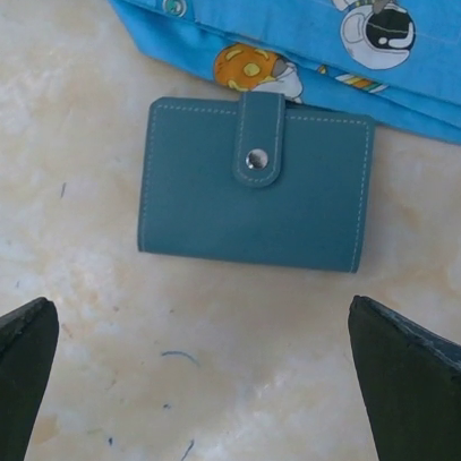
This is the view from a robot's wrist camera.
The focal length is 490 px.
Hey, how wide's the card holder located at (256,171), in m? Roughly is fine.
0.10 m
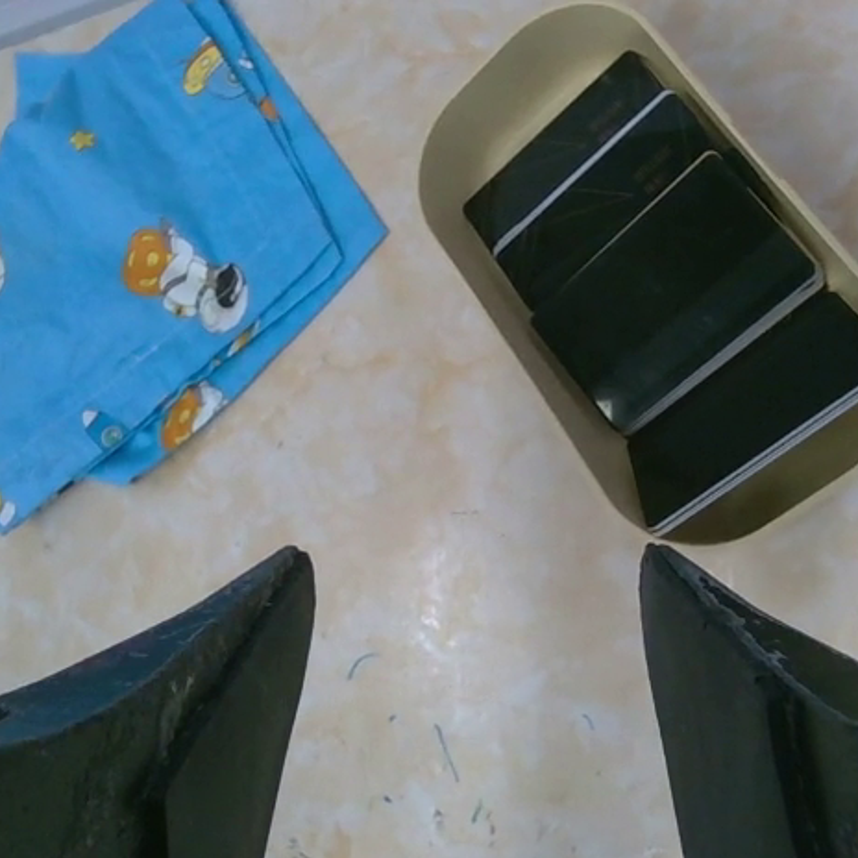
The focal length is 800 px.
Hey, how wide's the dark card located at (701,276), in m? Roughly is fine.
0.06 m
